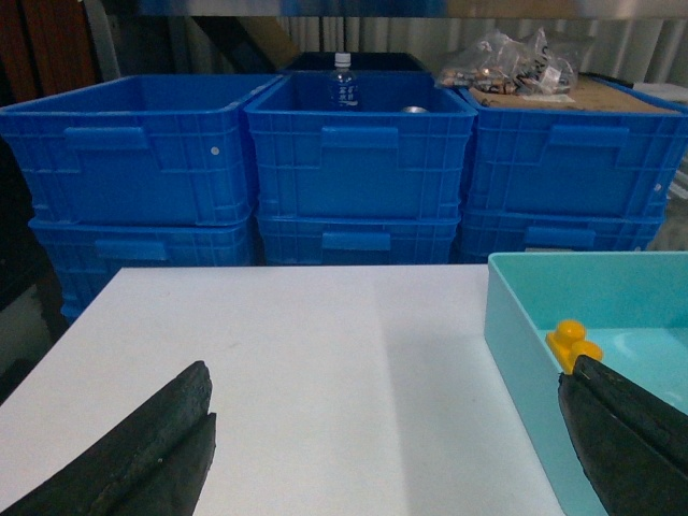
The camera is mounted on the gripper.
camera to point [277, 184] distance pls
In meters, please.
0.626

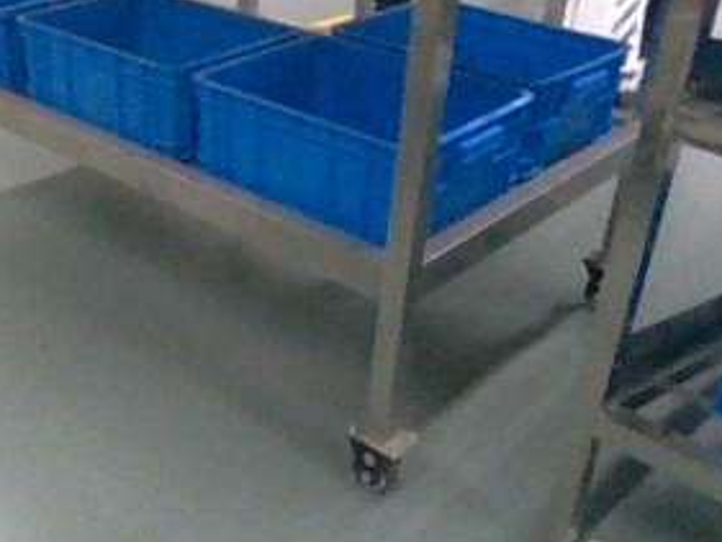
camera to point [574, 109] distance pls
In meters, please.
1.768

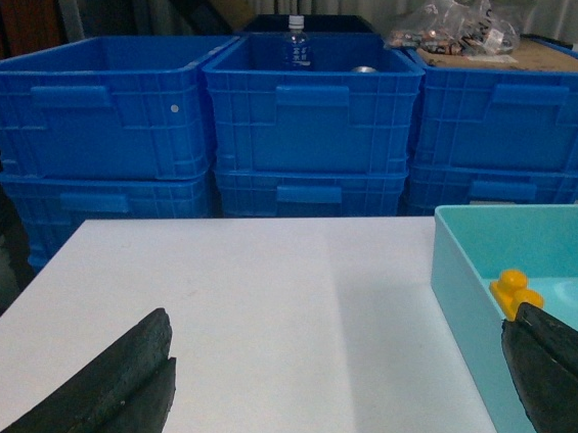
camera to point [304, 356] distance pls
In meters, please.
0.400

